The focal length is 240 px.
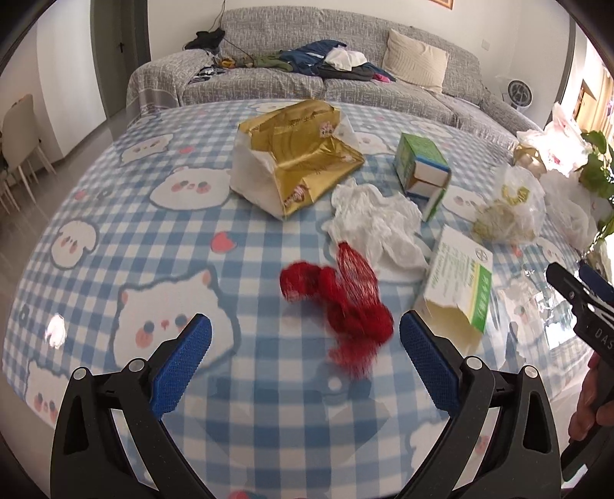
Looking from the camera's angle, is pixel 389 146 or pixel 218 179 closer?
pixel 218 179

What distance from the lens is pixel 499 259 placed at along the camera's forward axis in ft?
0.657

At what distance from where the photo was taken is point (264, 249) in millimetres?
186

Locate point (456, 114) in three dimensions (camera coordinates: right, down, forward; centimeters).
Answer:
(76.2, -69.2, 85.1)

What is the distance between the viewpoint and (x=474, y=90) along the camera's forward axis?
1.104m

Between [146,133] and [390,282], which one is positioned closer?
[390,282]

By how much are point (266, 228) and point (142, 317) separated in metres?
0.126

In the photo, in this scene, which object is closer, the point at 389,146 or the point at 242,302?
the point at 242,302

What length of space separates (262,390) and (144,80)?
1190mm

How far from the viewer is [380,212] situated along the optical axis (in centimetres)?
19.8

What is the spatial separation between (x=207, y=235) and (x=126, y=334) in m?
0.108

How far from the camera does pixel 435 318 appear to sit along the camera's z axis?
0.461 ft

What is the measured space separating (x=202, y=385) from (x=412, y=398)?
0.441 ft

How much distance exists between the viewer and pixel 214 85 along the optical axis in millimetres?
751

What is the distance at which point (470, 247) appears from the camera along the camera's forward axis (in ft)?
0.573

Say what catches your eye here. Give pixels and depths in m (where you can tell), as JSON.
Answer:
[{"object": "white-and-green carton", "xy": [459, 284], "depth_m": 0.148}, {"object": "green box", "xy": [420, 165], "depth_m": 0.210}, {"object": "gold tissue pack", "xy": [296, 154], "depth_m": 0.239}, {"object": "checked tablecloth", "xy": [115, 230], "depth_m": 0.187}, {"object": "red mesh net", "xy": [345, 303]}, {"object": "crumpled white tissue", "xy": [376, 219], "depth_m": 0.178}]

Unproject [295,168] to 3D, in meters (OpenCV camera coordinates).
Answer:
(-0.010, -0.085, 0.231)

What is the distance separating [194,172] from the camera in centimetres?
24.9
